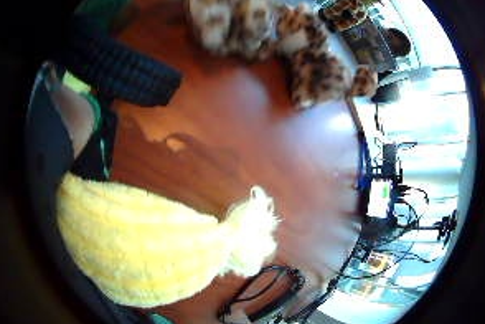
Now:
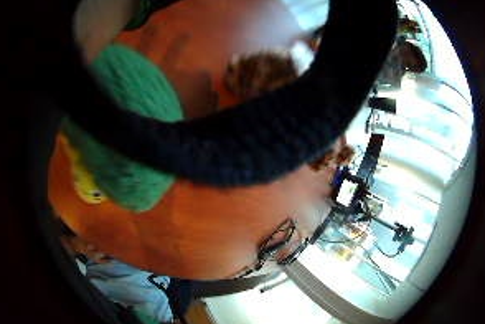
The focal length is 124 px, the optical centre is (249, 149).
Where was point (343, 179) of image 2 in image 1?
[371, 180]
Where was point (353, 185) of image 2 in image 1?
[386, 184]
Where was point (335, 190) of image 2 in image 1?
[363, 201]
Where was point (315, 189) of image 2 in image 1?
[335, 187]
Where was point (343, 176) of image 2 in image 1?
[367, 177]
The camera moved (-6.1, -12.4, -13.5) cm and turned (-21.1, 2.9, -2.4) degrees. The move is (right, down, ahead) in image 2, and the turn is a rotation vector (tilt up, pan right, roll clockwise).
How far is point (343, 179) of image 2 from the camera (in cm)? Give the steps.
Same point in image 1: (371, 180)
Lens distortion: too large to triangulate
Depth ≈ 44.7 cm
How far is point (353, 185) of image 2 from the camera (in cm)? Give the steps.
Same point in image 1: (386, 184)
Lens distortion: too large to triangulate
Depth ≈ 40.2 cm
